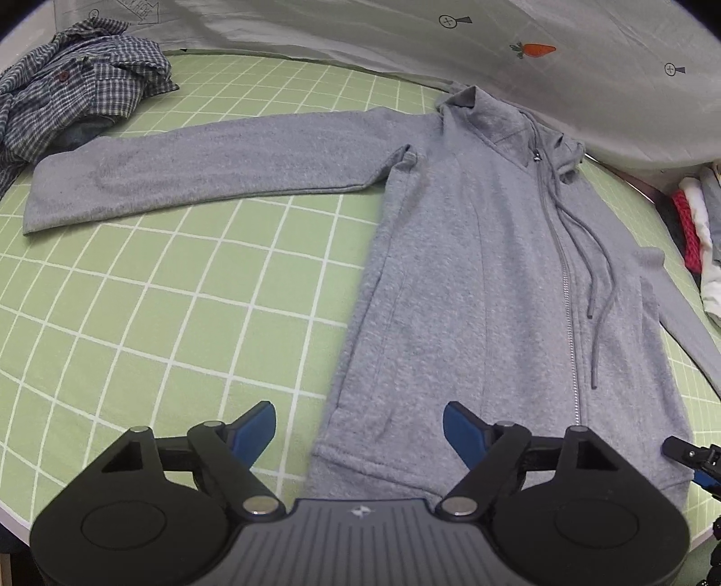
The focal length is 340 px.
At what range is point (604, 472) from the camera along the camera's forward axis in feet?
0.200

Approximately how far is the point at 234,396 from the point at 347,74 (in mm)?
491

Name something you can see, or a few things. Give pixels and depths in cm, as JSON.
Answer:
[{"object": "mat", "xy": [157, 316], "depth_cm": 18.4}, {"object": "hoodie", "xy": [472, 271], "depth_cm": 23.8}]

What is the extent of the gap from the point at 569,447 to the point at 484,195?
10.99 inches

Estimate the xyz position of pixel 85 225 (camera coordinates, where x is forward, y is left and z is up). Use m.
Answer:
(0.202, 0.227, 0.090)

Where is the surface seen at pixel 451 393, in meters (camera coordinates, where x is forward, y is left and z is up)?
(0.188, -0.053, -0.035)

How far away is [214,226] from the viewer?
22.3 cm

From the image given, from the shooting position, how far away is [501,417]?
0.190 m

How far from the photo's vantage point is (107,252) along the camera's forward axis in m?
0.195

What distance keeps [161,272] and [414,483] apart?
20.4 cm

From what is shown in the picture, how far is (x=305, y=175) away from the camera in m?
0.265

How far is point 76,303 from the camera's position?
173 millimetres

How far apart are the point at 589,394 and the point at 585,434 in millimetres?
176

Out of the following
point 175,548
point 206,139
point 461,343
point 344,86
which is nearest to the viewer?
point 175,548

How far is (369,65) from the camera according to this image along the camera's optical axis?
0.421m

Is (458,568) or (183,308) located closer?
(458,568)

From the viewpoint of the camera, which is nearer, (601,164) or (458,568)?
(458,568)

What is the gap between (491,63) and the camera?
1.269 feet
